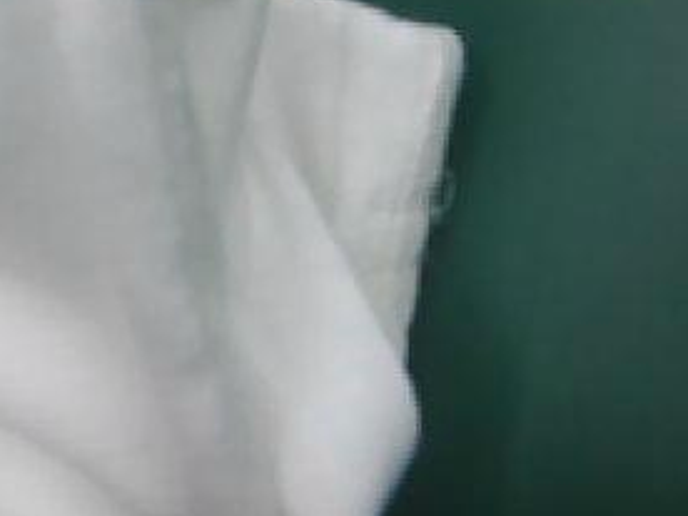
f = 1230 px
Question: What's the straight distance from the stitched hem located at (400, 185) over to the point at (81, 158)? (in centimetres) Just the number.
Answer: 3.3

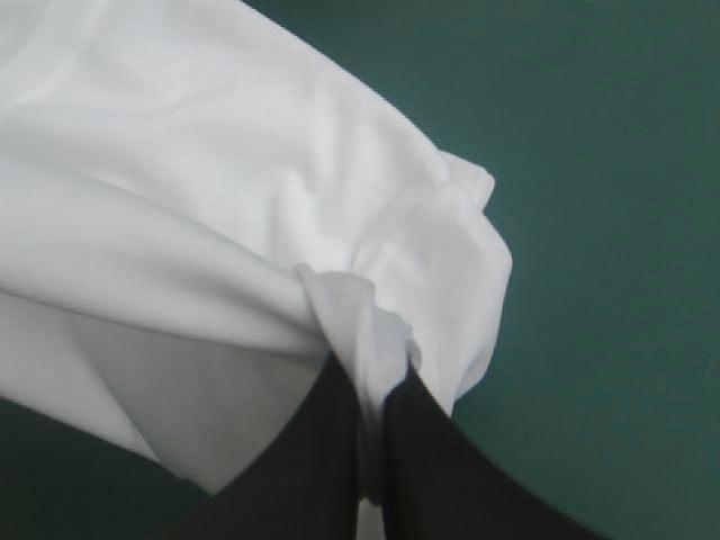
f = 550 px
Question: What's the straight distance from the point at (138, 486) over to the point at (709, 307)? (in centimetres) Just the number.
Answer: 23.6

